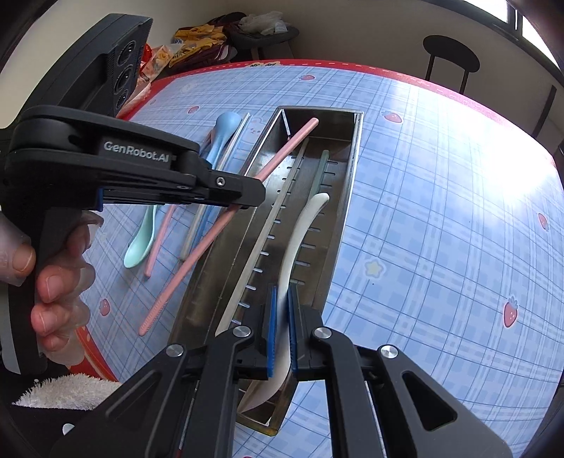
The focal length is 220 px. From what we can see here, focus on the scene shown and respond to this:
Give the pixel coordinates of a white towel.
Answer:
(67, 391)

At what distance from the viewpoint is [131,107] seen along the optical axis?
0.49 m

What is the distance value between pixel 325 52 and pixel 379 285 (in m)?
1.20

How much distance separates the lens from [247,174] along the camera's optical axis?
0.607ft

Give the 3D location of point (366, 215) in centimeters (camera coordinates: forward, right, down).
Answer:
(18.4, 7.8, -1.7)

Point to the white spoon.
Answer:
(300, 240)

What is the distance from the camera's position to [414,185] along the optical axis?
185 millimetres

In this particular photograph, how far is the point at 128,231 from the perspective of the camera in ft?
0.82

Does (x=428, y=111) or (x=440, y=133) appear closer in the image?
(x=440, y=133)

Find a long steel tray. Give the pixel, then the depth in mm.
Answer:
(354,159), 161 mm

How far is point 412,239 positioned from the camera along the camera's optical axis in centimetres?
16.5

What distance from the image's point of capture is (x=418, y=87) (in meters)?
0.26

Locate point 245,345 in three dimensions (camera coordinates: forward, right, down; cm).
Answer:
(7.5, -1.3, 4.3)

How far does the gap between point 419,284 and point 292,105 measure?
0.28m

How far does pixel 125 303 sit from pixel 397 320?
0.28 m

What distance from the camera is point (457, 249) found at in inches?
5.87

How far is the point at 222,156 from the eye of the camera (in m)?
0.24

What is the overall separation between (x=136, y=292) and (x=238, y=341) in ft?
0.66

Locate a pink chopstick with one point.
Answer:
(195, 256)

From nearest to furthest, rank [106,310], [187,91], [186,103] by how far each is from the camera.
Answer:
[106,310] < [186,103] < [187,91]

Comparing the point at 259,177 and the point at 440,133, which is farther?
the point at 440,133
